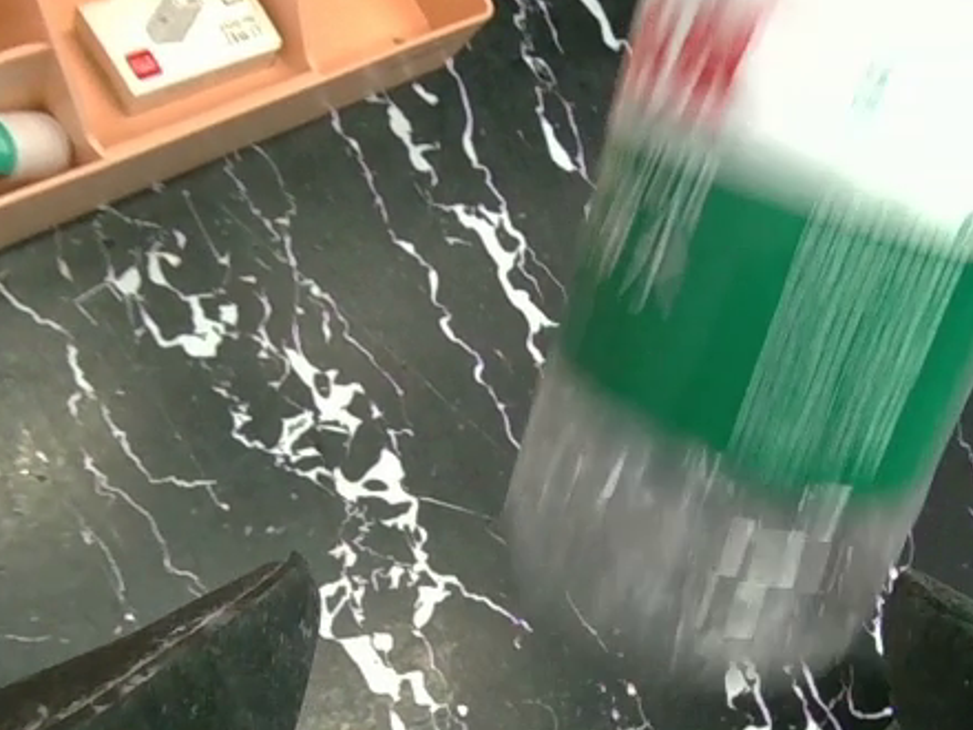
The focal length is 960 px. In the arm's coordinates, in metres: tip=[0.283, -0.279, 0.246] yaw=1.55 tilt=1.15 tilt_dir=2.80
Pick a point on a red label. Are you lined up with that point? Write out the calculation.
Red label: pixel (684, 58)
Where the gripper would land if it went straight down: (594, 587)
Offset right in the image ≈ -0.014 m, after correcting for the viewing angle (in raw pixels, the point is right of the landing spot)
Offset up in the image ≈ 0.063 m
Image right, in the arm's axes = (cos(yaw), sin(yaw)) = (cos(1.55), sin(1.55)) = (0.021, 1.000)
Image up, in the arm's axes = (-sin(yaw), cos(yaw)) = (-1.000, 0.021)
Move = offset right · image right + offset up · image up = -0.014 · (0.021, 1.000) + 0.063 · (-1.000, 0.021) = (-0.063, -0.013) m
Goal = tip + move = (0.283, -0.279) + (-0.063, -0.013) = (0.220, -0.292) m
Length of the move = √((-0.063)² + (-0.013)²) = 0.064 m
Lined up (within 0.02 m)? 0.064 ≥ 0.02, so no
